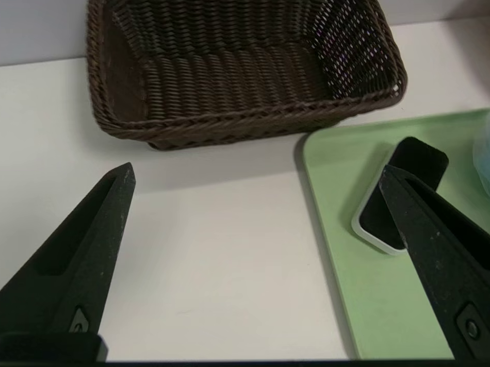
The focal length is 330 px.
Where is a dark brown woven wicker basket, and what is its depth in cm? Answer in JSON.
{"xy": [219, 69], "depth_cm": 42.9}
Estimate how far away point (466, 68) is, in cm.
45.8
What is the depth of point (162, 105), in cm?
40.1
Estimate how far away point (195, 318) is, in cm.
32.0
